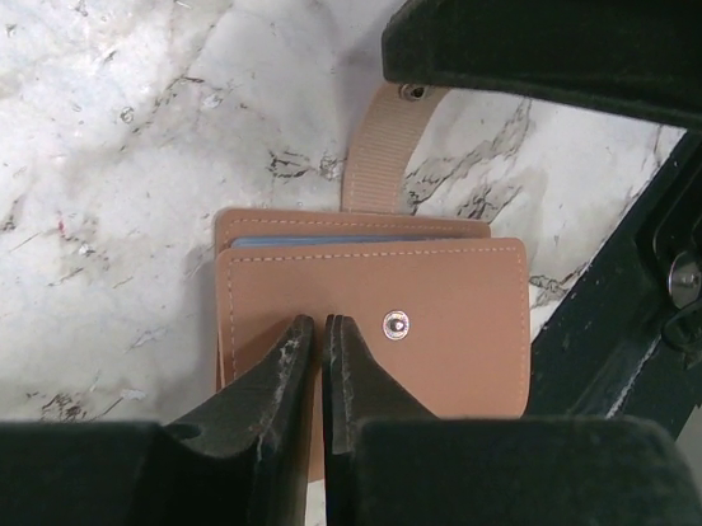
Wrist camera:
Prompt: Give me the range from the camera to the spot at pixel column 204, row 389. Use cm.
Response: 15.7

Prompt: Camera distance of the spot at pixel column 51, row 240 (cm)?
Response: 13.4

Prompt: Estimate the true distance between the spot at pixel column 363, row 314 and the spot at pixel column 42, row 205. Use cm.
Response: 8.7

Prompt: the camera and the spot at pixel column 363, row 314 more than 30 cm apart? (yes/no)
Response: no

